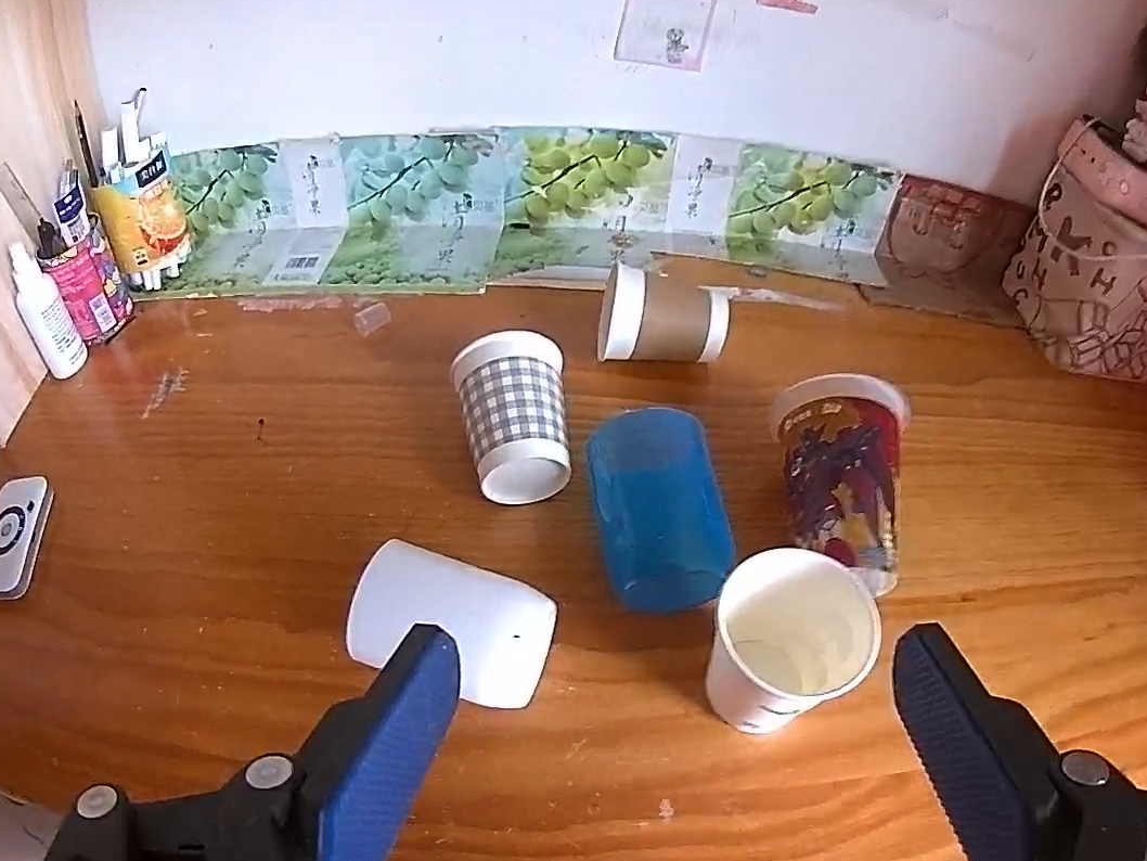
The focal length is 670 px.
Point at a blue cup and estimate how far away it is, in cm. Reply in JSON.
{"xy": [658, 509], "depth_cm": 34.4}
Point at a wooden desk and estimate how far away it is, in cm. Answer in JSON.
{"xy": [235, 492], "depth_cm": 36.7}
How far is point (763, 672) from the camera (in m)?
0.305
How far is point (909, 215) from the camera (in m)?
0.602
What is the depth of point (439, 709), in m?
0.104
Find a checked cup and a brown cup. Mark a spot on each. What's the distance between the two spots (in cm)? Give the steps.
Checked cup: at (517, 427), depth ≈ 36.2 cm
Brown cup: at (664, 326), depth ≈ 45.1 cm
Offset in the image plane ≈ 10.8 cm
Depth offset = 45.1 - 36.2 = 8.9 cm
Straight-line distance = √(offset in the image plane² + depth offset²) = √(10.8² + 8.9²) = 14.0 cm
